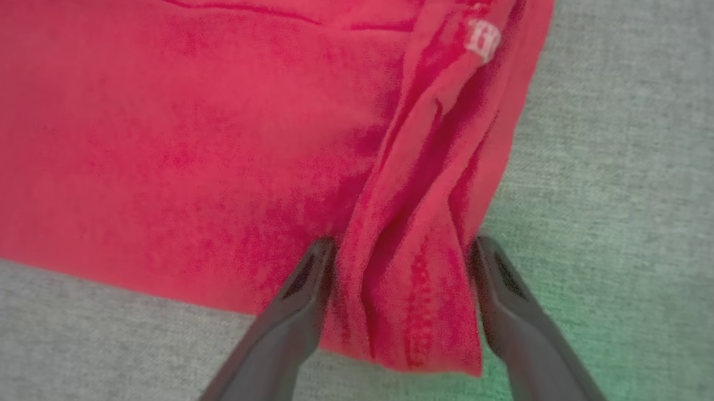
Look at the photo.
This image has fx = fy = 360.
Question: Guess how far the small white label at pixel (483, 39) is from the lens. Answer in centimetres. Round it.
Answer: approx. 8 centimeters

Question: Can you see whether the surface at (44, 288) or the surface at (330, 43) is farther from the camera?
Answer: the surface at (44, 288)

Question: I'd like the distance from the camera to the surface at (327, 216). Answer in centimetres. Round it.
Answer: approx. 10 centimeters

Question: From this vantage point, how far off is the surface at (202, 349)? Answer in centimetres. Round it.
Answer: approx. 11 centimeters

